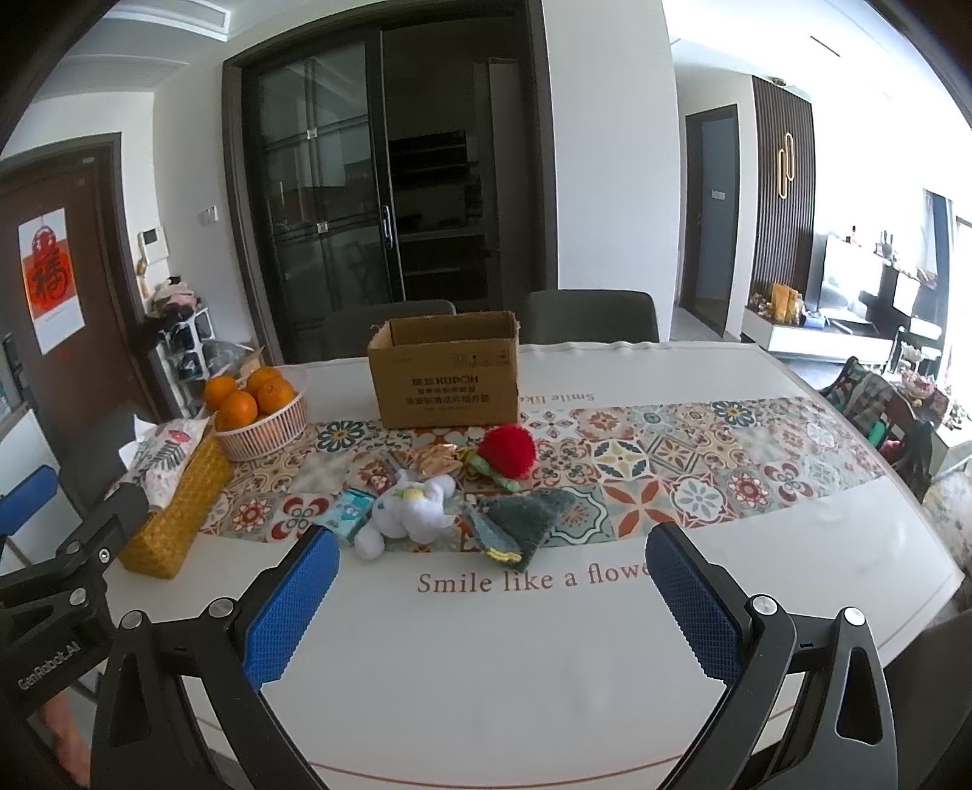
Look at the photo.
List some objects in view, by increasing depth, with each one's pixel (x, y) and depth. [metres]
white plush toy: [414, 510]; 0.400 m
gray cloth: [510, 529]; 0.404 m
blue tissue packet: [350, 511]; 0.435 m
red plush toy: [509, 450]; 0.476 m
orange fruit: [239, 409]; 0.527 m
cardboard box: [458, 370]; 0.559 m
orange fruit: [274, 394]; 0.563 m
white plastic basket: [267, 436]; 0.568 m
orange fruit: [217, 388]; 0.601 m
orange fruit: [262, 375]; 0.604 m
dark gray chair: [347, 333]; 0.911 m
dark gray chair: [550, 316]; 0.930 m

